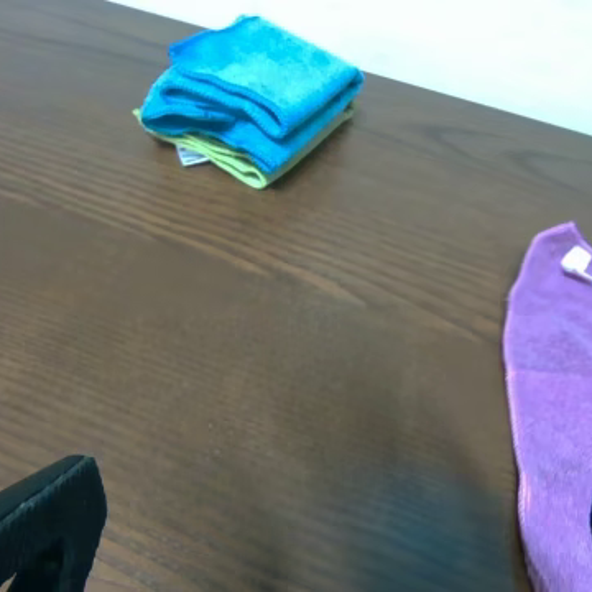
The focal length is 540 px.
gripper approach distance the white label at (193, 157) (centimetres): 32.8
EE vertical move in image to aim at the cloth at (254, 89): up
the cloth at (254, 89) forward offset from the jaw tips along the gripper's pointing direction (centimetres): 30.6
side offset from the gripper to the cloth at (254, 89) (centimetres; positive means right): -6.0
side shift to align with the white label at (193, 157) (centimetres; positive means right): -11.2
